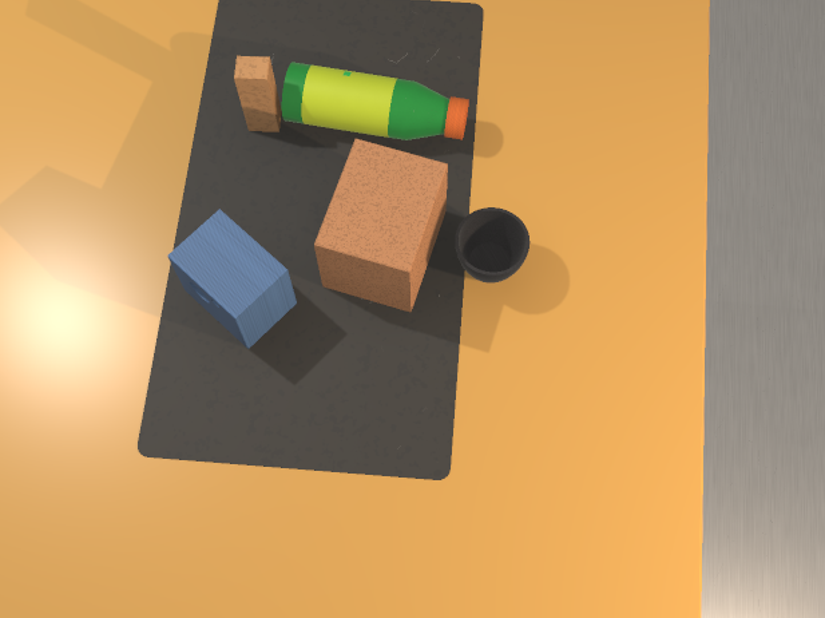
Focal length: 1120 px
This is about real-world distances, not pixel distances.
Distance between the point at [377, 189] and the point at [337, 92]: 10.4 cm
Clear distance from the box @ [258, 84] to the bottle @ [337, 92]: 0.5 cm
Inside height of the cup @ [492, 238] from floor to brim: 3.4 cm
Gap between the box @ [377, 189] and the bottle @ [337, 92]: 3.6 cm
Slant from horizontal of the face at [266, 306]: 90 deg
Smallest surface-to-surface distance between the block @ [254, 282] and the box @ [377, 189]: 2.2 cm
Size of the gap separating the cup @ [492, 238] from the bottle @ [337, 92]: 6.8 cm
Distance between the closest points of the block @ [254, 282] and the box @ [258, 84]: 9.6 cm
